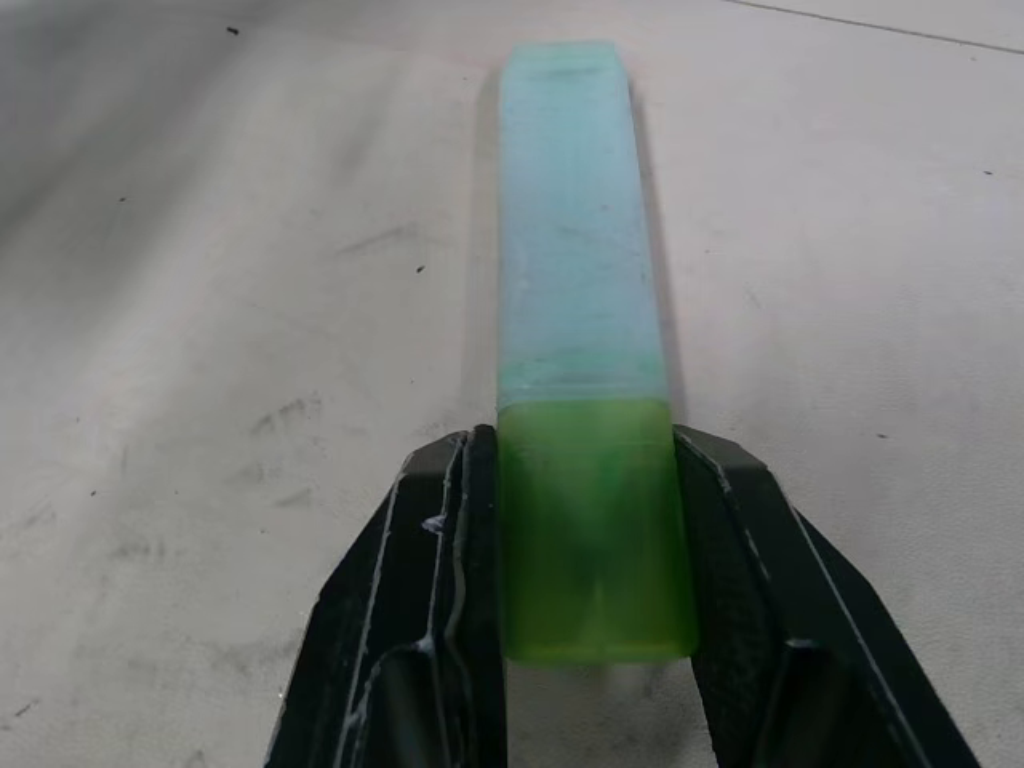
Before the grasp: does the highlighter fit within a 4 cm grip aperture? (Y/N)
=> Y
